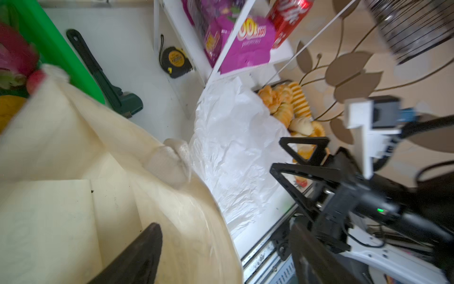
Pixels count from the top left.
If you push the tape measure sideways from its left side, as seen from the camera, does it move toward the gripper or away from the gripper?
toward the gripper

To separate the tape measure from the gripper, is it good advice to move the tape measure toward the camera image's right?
no

